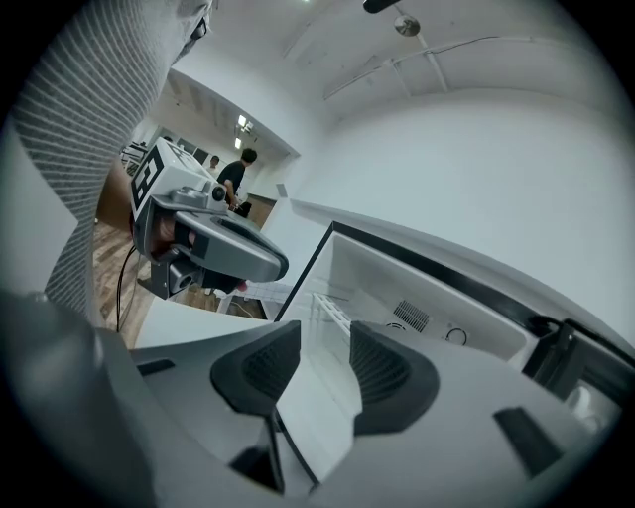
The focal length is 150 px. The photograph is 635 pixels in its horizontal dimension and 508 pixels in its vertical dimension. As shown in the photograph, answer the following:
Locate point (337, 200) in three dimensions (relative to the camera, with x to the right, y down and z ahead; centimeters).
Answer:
(14.0, -42.4, 130.5)

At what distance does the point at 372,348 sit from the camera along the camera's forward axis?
0.074 metres

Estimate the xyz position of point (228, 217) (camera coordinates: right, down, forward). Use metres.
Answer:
(-0.117, -0.038, 0.168)

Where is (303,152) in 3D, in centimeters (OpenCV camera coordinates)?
(-28.5, -143.1, 200.3)

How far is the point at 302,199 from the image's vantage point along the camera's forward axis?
179.9 cm

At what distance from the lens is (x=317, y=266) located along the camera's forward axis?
1.136 ft

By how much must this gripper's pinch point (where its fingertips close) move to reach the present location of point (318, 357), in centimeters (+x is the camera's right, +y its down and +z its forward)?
(-0.4, 33.4, 35.2)

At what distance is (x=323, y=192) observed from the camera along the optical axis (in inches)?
59.80

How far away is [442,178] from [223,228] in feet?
3.435

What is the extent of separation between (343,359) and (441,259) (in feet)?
2.217

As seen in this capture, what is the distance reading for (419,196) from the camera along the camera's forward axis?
0.769m

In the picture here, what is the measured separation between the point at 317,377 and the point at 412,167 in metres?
1.244

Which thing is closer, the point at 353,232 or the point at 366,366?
the point at 366,366

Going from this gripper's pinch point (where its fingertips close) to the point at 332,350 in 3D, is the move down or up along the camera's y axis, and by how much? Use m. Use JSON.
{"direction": "down", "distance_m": 0.290}

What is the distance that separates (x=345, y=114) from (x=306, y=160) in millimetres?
1047

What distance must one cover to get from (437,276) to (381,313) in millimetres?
268

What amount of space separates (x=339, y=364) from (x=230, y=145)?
228.52 inches

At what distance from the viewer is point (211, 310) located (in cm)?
134.2

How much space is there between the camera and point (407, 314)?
0.338m

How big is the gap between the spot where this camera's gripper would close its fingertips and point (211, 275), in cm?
13.1

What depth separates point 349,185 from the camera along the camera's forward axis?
1.270 meters

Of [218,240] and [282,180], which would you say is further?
[282,180]

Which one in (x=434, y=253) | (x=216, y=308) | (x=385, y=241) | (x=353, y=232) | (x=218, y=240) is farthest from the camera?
(x=216, y=308)

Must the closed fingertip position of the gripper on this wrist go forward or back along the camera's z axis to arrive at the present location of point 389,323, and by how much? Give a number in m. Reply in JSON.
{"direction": "forward", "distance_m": 0.248}

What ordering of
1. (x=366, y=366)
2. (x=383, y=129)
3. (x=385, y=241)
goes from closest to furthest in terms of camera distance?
(x=366, y=366) → (x=385, y=241) → (x=383, y=129)

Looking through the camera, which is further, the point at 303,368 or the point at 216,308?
the point at 216,308

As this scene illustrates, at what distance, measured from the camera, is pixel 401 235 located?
0.879 metres
